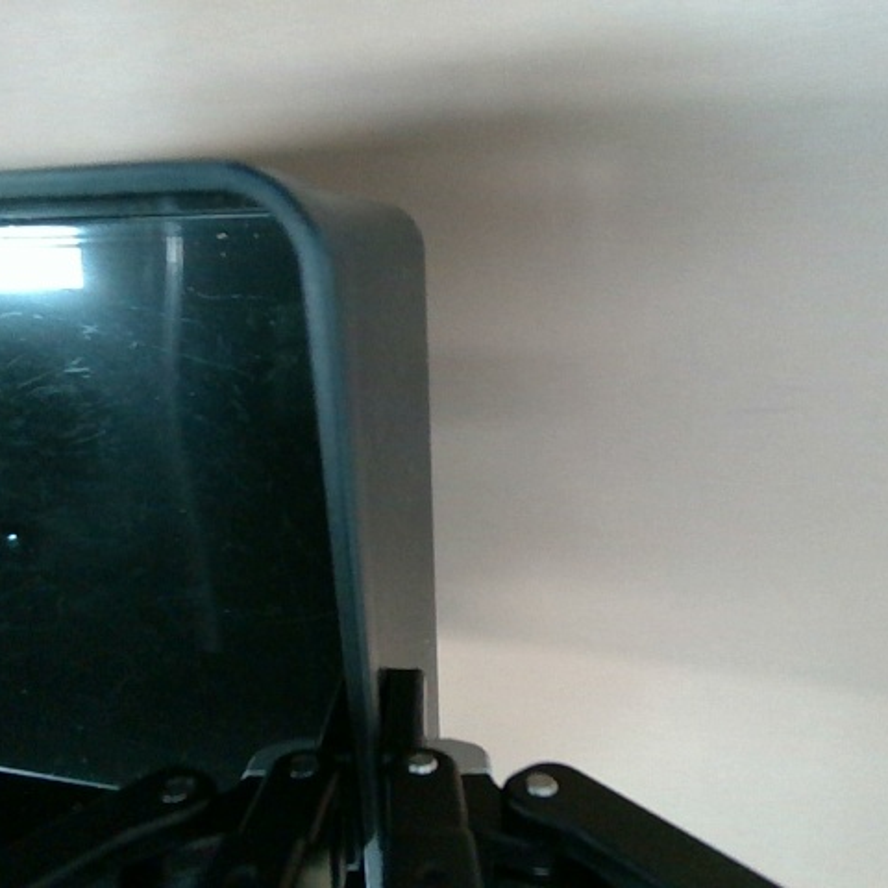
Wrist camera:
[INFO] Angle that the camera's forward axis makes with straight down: 32°
